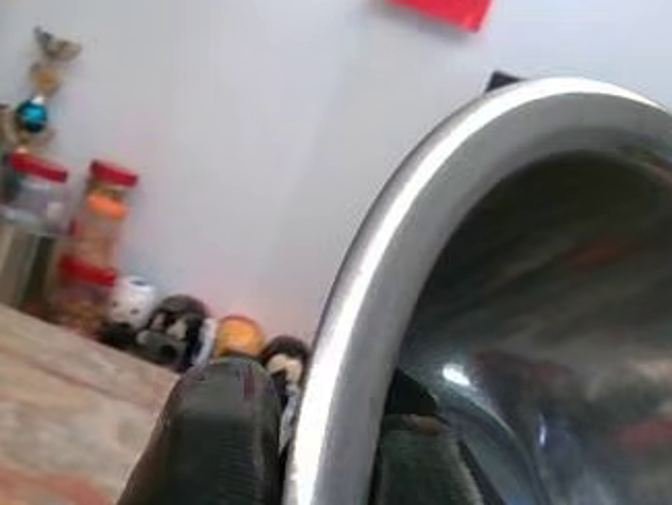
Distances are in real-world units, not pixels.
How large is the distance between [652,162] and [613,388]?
50mm

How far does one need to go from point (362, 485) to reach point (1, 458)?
56.4 cm

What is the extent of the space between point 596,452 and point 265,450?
10.6 cm

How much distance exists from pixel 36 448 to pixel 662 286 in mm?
553

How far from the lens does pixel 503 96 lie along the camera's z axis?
0.099 m

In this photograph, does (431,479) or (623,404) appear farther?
(623,404)

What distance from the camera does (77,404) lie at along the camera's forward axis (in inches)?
28.36

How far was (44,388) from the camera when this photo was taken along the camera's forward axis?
730 mm

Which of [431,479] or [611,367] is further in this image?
[611,367]

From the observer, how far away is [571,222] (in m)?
0.131

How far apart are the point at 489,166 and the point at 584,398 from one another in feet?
0.258

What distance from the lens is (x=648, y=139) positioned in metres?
0.118

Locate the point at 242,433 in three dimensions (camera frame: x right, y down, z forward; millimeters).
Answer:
(-8, 15, 70)

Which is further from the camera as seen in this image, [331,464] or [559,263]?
[559,263]

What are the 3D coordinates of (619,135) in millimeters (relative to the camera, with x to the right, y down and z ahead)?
(35, -14, 113)

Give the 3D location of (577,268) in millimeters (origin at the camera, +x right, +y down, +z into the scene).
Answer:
(38, 3, 140)

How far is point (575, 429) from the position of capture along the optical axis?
158mm

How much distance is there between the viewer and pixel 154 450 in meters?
0.070

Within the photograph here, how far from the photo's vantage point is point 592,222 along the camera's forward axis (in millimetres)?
132

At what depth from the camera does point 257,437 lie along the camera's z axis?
71 mm
